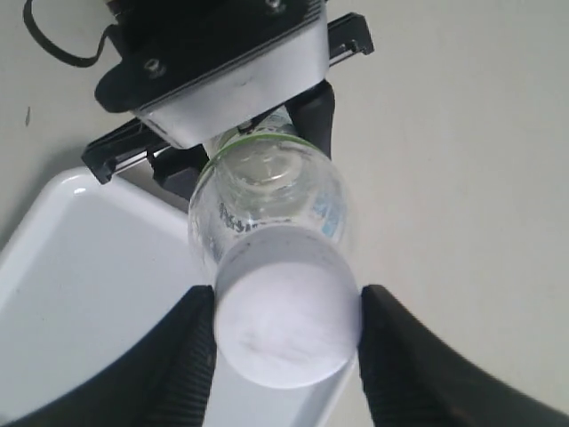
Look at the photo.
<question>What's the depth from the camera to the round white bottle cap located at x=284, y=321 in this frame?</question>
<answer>3.8 in</answer>
